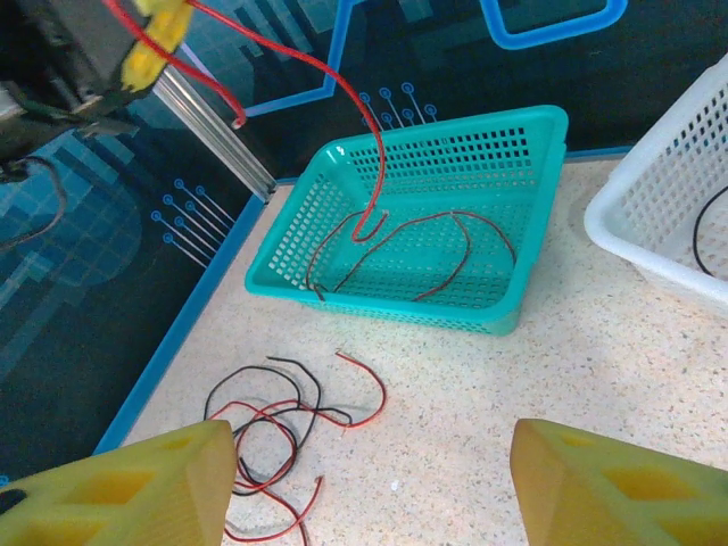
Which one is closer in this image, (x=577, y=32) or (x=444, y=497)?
(x=444, y=497)

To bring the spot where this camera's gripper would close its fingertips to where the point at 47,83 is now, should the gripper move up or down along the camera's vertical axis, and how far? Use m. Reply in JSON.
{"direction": "up", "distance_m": 0.123}

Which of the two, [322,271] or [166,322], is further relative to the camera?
[166,322]

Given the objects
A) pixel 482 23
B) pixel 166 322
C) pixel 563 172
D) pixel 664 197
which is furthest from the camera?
pixel 166 322

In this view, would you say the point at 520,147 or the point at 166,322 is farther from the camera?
the point at 166,322

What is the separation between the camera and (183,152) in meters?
0.799

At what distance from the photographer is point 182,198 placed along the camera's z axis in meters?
0.803

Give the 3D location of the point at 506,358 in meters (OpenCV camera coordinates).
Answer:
(0.141, 0.082, 0.446)

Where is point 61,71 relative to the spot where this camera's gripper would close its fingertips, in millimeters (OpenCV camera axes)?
(-143, -131, 112)

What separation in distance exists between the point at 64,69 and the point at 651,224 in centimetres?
44.5

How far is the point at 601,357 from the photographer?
1.318ft

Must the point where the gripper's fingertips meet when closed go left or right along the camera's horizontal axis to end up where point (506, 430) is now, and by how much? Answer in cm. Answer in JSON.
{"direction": "right", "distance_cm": 12.8}

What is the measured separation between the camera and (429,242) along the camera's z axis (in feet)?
1.907

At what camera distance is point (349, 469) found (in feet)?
1.521

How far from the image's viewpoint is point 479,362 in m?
0.458

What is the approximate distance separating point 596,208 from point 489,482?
25.3 centimetres

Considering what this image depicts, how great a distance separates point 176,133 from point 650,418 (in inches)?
31.47

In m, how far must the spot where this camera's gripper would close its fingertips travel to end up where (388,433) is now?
0.393

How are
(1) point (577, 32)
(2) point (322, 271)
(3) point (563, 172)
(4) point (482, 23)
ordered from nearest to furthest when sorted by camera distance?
(1) point (577, 32) < (4) point (482, 23) < (3) point (563, 172) < (2) point (322, 271)

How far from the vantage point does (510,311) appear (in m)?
0.357

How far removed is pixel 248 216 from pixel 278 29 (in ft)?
1.283

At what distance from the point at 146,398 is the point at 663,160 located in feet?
2.494

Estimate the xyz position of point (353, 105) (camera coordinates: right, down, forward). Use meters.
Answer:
(-0.018, -0.255, 0.657)

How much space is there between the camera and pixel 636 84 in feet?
1.542

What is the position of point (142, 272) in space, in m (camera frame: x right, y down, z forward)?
(-0.381, -0.009, 0.757)

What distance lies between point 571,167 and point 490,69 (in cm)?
15.3

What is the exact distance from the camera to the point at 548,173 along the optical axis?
1.360ft
